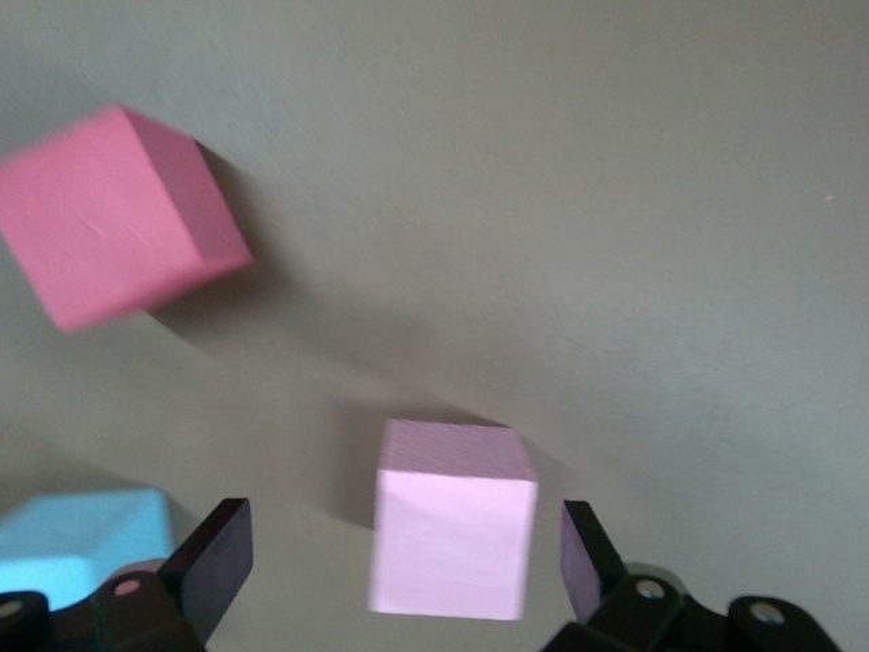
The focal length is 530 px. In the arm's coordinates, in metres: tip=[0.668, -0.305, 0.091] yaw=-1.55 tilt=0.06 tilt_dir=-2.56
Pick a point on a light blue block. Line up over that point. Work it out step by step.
Light blue block: pixel (64, 542)
Where the gripper would land: (408, 481)
Gap right in the picture ≈ -0.144 m
Gap up in the picture ≈ -0.029 m
Picture right, in the arm's axes = (cos(yaw), sin(yaw)) = (cos(-1.55), sin(-1.55)) = (0.021, -1.000)
Picture up, in the arm's axes = (-sin(yaw), cos(yaw)) = (1.000, 0.021)
Move = gap right × picture right + gap up × picture up = -0.144 × (0.021, -1.000) + (-0.029) × (1.000, 0.021) = (-0.032, 0.143) m
Goal = tip + move = (0.668, -0.305) + (-0.032, 0.143) = (0.636, -0.162) m
Length of the move = √((-0.032)² + 0.143²) = 0.147 m
Lined up already (within 0.02 m)? 0.147 ≥ 0.02, so no
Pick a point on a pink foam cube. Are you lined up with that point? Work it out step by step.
Pink foam cube: pixel (116, 220)
Where the gripper would land: (408, 481)
Gap right in the picture ≈ -0.099 m
Gap up in the picture ≈ 0.100 m
Picture right, in the arm's axes = (cos(yaw), sin(yaw)) = (cos(-1.55), sin(-1.55)) = (0.021, -1.000)
Picture up, in the arm's axes = (-sin(yaw), cos(yaw)) = (1.000, 0.021)
Move = gap right × picture right + gap up × picture up = -0.099 × (0.021, -1.000) + 0.100 × (1.000, 0.021) = (0.098, 0.101) m
Goal = tip + move = (0.668, -0.305) + (0.098, 0.101) = (0.766, -0.204) m
Length of the move = √(0.098² + 0.101²) = 0.141 m
Lined up (within 0.02 m)? 0.141 ≥ 0.02, so no
